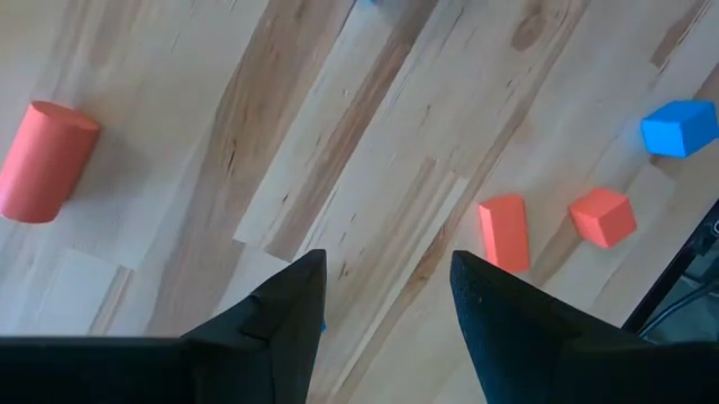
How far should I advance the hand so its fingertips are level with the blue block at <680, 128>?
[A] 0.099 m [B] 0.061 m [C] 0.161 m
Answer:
[C]
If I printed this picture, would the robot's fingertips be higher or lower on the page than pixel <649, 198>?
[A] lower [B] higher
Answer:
[A]
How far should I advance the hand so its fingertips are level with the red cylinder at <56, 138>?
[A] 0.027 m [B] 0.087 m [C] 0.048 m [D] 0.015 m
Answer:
[B]
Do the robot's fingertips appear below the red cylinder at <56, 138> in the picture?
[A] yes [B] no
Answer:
[A]
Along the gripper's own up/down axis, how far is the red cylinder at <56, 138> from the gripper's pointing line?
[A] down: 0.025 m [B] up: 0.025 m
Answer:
[B]
